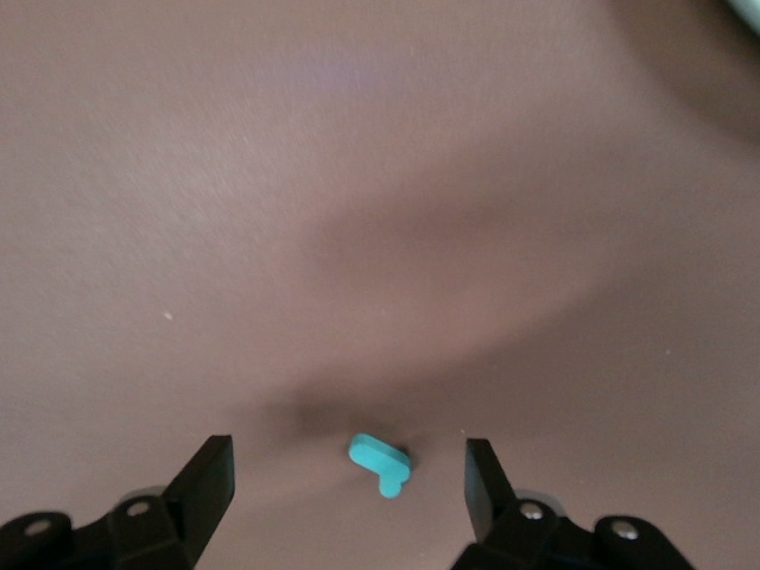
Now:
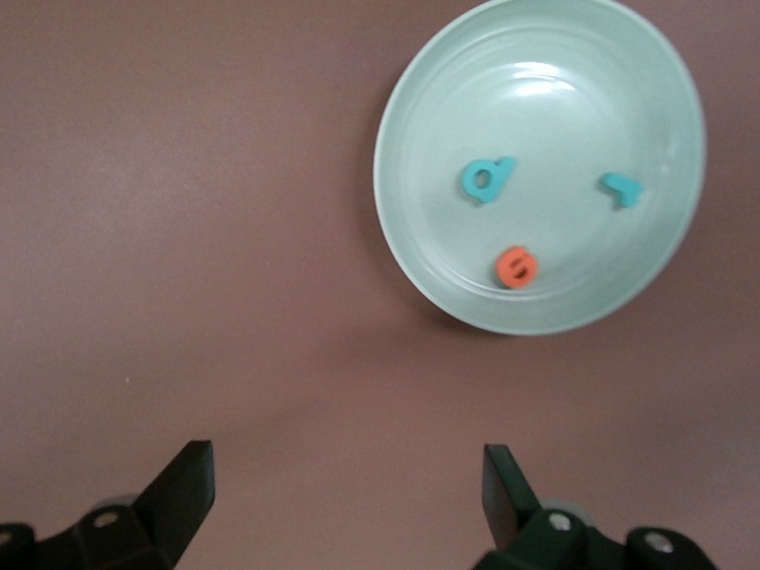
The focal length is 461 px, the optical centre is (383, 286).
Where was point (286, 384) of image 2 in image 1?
[456, 291]
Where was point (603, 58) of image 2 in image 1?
out of view
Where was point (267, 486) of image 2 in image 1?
[426, 496]
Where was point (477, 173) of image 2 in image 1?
out of view
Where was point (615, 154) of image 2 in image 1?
out of view
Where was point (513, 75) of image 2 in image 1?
out of view
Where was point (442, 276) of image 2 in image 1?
out of view
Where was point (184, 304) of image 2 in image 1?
[256, 148]
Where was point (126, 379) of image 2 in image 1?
[161, 309]
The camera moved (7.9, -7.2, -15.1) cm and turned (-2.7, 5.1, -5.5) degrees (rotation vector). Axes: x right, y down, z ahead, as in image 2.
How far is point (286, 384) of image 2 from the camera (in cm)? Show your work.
Match in image 1: (456, 291)
Lens distortion: small
Without the rotation = (456, 291) rotated by (2.7, -5.1, 5.5) degrees = (415, 274)
Shift in x = 415 − 286 = 129 px
Pixels from centre = 415 − 383 = 32 px
Depth = (focal length × move right − pixels from centre × move ahead) ÷ shift = (461 × 7.9 − 32 × (-15.1)) ÷ 129 = (3641.9 − (-483.2)) ÷ 129 = 4125.1 ÷ 129 = 32.0 cm
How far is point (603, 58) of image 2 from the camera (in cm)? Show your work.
Match in image 1: out of view, so can't triangulate
Estimated depth ≈ 27.2 cm
